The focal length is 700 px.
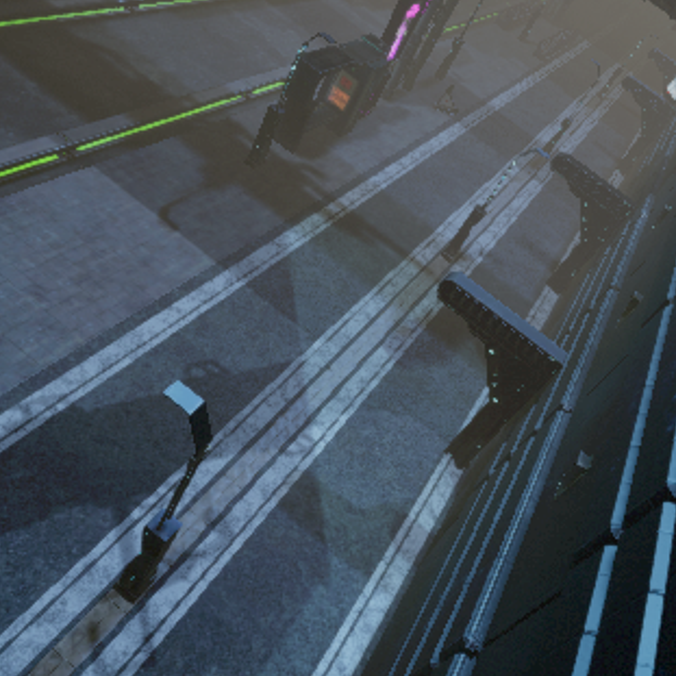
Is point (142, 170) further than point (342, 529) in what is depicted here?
Yes

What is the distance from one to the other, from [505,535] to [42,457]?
9850mm

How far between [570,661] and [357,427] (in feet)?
43.4

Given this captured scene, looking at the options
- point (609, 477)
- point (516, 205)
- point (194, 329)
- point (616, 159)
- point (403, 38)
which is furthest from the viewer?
point (616, 159)

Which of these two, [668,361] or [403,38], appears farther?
[403,38]

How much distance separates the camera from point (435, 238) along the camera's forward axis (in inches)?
1095

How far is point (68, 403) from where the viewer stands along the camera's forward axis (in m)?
16.4

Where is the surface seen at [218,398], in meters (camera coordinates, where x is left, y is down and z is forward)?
(2.99, 1.54, 18.16)

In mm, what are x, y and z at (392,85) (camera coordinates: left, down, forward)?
(-2777, -12475, 33900)

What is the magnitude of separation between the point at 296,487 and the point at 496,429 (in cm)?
555

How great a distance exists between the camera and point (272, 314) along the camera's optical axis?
21.0 meters

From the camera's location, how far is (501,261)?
28.8 m

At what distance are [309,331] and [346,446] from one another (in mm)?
4060

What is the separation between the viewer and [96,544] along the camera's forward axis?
1457 cm

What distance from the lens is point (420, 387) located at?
21553 mm

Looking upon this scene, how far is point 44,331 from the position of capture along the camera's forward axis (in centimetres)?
1741

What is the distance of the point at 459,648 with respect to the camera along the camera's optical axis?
968 centimetres

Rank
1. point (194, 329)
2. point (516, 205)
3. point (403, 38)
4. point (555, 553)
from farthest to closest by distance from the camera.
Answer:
point (516, 205) > point (403, 38) > point (194, 329) > point (555, 553)

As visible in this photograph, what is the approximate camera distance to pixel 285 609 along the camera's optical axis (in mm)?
15205

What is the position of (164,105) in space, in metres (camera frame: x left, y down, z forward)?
(6.46, -8.80, 26.62)

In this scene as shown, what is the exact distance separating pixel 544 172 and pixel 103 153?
2335 centimetres

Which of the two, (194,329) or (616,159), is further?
(616,159)

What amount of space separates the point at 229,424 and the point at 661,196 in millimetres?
16260
